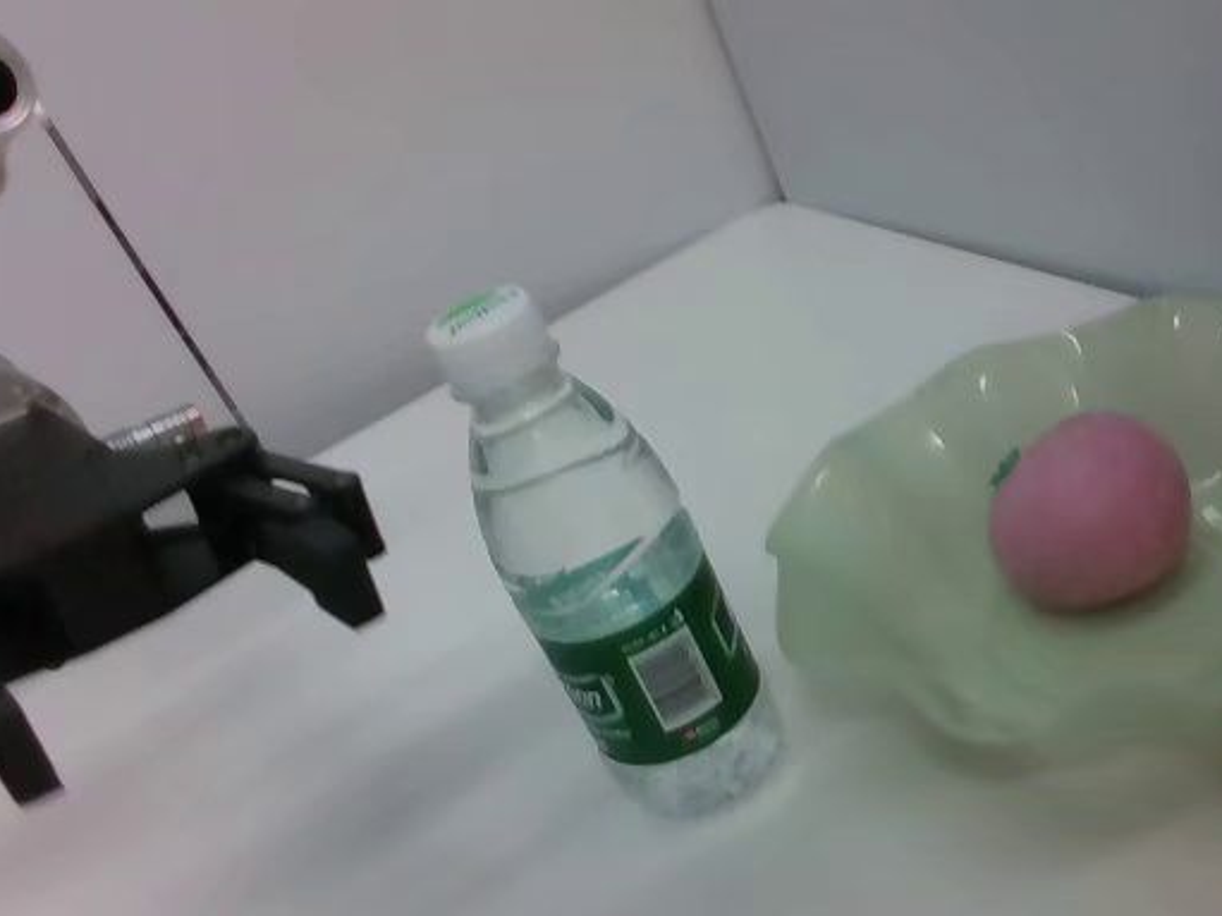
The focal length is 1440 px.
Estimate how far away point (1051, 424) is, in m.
0.529
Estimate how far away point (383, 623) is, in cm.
64.5
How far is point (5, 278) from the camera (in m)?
0.778
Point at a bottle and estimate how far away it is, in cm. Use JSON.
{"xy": [603, 601], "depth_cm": 42.0}
